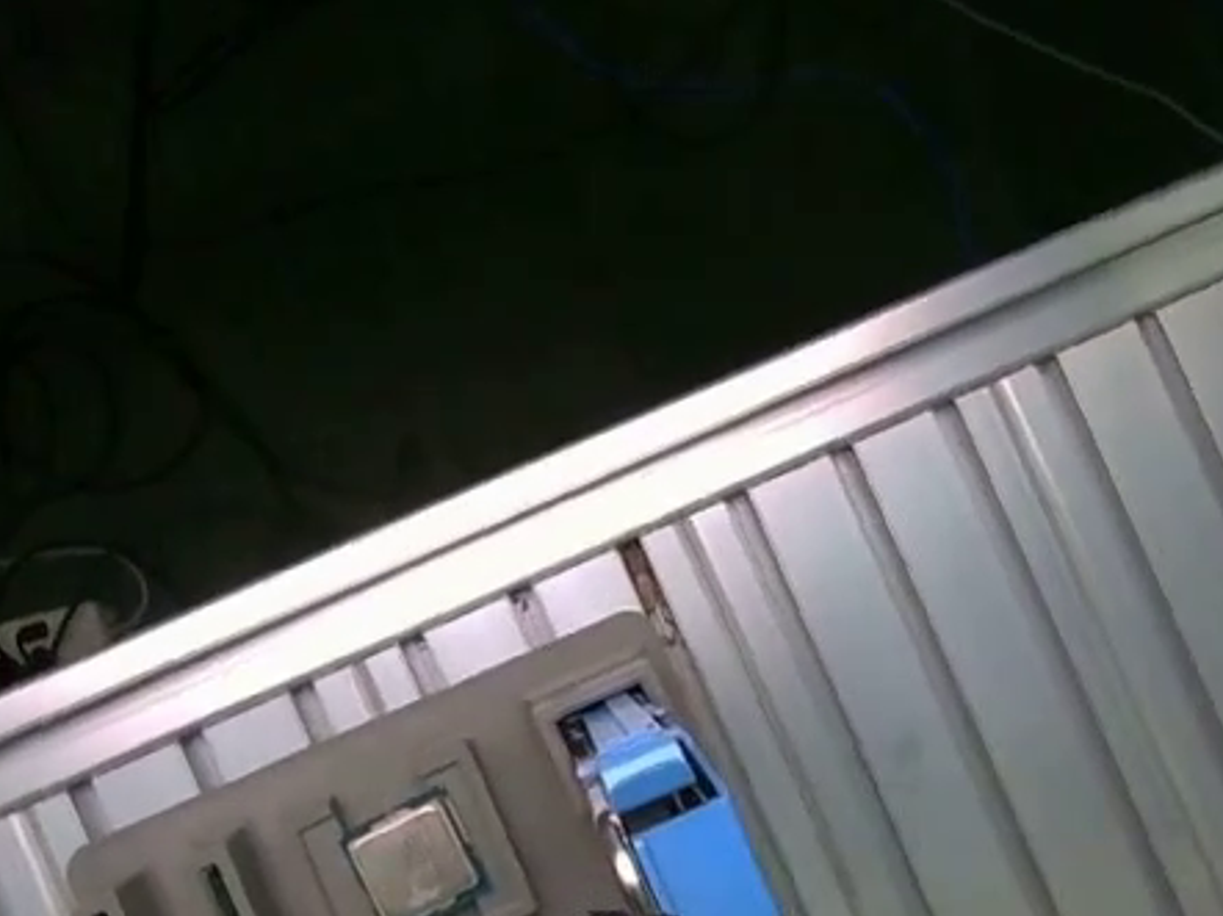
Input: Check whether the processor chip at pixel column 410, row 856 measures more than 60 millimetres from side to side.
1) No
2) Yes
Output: 1
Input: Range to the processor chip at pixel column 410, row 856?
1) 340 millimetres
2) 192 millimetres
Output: 1
